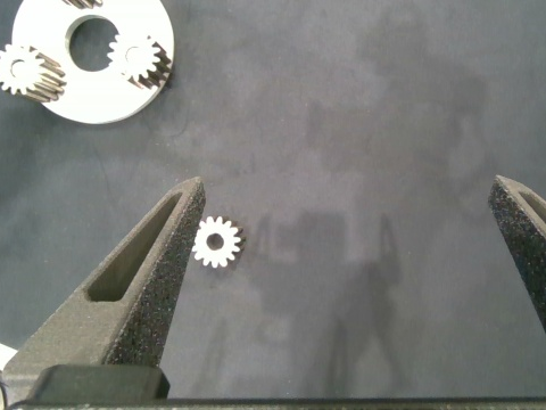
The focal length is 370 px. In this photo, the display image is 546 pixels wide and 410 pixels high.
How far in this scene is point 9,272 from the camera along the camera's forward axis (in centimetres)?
35.3

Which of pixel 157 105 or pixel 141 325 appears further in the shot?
pixel 157 105

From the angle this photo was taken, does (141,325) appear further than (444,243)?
No

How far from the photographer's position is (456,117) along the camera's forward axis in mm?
309

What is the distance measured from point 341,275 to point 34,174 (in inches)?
11.26

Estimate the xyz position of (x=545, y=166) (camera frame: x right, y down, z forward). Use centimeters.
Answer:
(24.0, -3.4, 30.0)

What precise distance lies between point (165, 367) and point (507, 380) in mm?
304

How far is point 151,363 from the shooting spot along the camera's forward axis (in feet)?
0.293

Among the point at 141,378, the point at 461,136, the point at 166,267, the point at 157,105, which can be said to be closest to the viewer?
the point at 141,378

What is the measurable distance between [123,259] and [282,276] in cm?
24.2

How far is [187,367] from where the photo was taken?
33.5 cm

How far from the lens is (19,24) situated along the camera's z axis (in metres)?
0.345

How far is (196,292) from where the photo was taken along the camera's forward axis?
334 mm

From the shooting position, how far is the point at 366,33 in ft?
1.042

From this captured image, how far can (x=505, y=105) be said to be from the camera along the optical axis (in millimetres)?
304

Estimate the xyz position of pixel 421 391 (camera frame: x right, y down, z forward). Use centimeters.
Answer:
(13.1, 16.5, 31.2)

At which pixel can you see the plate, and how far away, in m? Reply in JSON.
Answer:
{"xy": [93, 101], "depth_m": 0.336}

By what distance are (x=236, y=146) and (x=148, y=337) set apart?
257mm
